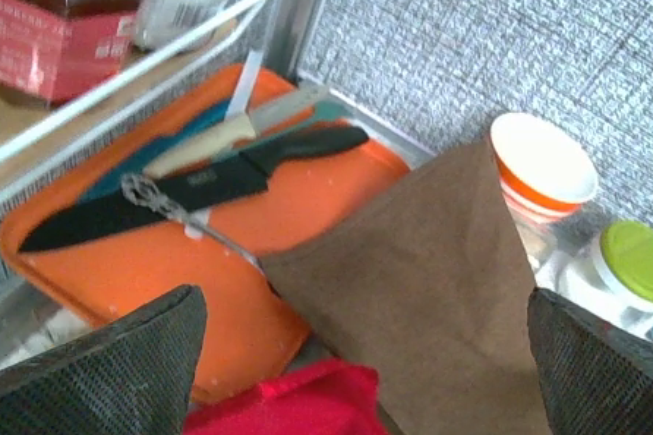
Input: Should you shift left or right to be lined up with the orange tray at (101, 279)?
Output: Left, that's it.
Input: Distance from the jaw tips to the orange tray along the approach axis in inches? Roughly is fine.
Output: The orange tray is 6 inches ahead.
